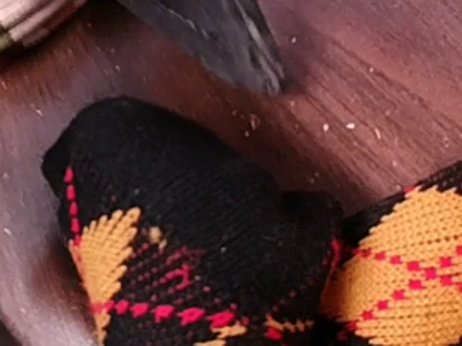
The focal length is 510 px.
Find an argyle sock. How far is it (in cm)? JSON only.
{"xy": [204, 264], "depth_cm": 7.6}
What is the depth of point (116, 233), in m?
0.084
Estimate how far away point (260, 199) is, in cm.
8.5
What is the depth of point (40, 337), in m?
0.142
